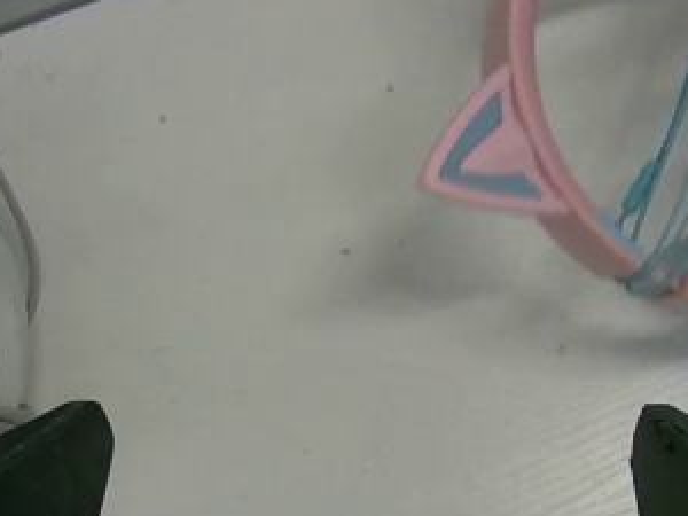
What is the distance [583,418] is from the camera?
0.360 meters

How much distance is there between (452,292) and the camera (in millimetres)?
384

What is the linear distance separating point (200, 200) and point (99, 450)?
0.873 ft

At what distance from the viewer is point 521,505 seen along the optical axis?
13.88 inches

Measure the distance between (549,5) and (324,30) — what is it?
0.346ft

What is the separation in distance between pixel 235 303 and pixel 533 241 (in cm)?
13.2

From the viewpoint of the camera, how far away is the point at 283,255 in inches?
15.68

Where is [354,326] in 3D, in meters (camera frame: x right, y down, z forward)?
(0.005, 0.029, 0.384)

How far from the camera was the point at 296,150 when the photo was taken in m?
0.413

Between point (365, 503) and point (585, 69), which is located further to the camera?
point (585, 69)

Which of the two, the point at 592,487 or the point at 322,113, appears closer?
the point at 592,487

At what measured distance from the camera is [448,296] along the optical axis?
38.4 cm

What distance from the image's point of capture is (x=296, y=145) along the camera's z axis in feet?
1.359

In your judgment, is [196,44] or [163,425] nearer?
[163,425]

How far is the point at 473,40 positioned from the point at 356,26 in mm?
55

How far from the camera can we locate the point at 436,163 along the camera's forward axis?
0.947 feet

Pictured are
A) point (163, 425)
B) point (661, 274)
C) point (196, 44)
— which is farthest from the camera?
point (196, 44)

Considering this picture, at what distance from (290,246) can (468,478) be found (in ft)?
0.414

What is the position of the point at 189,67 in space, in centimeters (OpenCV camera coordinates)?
(-7.2, -8.9, 43.3)

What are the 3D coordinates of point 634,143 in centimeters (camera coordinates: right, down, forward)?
(12.8, -5.1, 39.6)

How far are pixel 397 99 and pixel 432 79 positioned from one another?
19 millimetres

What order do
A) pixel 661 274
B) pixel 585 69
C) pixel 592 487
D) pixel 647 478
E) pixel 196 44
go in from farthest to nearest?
pixel 196 44 → pixel 585 69 → pixel 592 487 → pixel 661 274 → pixel 647 478

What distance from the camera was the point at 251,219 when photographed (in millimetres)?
405
